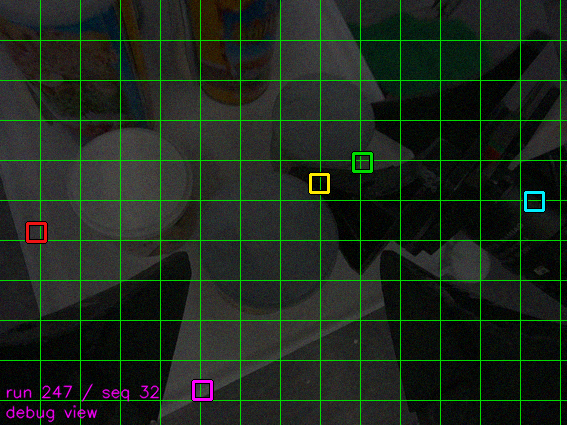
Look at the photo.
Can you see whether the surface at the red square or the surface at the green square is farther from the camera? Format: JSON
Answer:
{"estimate": "surface at the green square"}
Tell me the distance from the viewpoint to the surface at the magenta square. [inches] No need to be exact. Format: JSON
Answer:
{"estimate_in": 9}
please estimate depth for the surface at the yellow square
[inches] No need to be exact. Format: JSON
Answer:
{"estimate_in": 8}
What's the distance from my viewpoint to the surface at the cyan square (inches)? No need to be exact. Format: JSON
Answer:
{"estimate_in": 6}
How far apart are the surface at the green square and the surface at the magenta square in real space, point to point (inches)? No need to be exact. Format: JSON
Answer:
{"estimate_in": 8}
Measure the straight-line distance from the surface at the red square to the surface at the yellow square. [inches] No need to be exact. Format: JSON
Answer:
{"estimate_in": 8}
